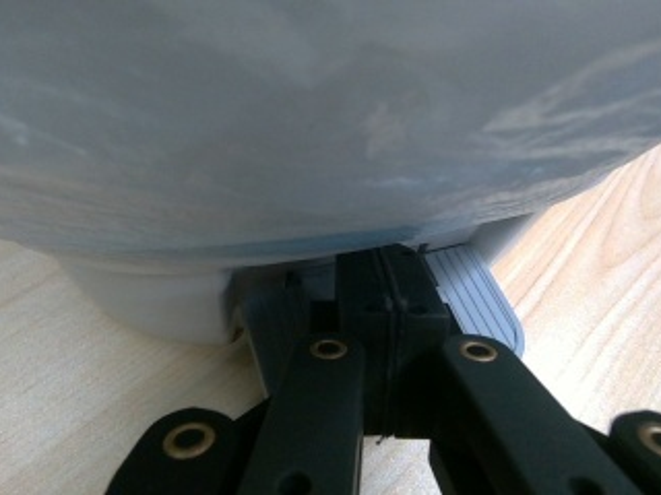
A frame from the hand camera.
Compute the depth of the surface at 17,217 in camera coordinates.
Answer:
5 cm.
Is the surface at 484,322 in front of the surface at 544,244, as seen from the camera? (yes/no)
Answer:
Yes.
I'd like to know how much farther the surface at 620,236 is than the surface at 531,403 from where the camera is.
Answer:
12 cm.
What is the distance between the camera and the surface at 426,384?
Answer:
8 cm.
